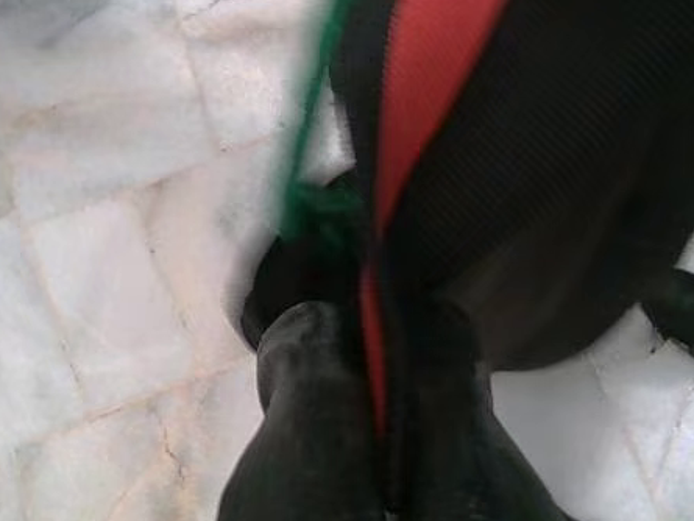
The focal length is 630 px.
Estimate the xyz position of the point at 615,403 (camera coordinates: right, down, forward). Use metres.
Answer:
(0.267, 0.143, 0.623)

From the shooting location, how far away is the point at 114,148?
0.768 m

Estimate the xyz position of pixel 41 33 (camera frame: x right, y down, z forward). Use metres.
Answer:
(-0.401, -0.298, 0.824)

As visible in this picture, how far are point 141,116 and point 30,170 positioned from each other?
6.16 inches

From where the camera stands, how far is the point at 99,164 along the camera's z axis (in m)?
0.765

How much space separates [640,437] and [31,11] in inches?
35.27

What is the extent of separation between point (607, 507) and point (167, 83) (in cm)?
68.5

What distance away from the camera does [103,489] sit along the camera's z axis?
2.196 feet

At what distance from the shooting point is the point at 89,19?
820 millimetres

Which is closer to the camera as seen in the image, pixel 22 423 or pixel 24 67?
pixel 22 423

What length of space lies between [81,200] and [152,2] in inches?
10.77

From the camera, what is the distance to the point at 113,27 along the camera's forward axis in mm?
812

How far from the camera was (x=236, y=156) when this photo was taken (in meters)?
0.747

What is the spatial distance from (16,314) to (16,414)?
118mm

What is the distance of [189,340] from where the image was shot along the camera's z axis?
27.50 inches

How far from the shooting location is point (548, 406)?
2.063 ft

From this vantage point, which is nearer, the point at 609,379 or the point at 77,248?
the point at 609,379

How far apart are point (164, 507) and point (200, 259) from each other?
0.918ft

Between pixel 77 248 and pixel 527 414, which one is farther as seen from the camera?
pixel 77 248

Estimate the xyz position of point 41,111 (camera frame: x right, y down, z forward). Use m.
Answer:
(-0.390, -0.190, 0.795)

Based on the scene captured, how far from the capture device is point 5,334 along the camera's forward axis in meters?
0.723
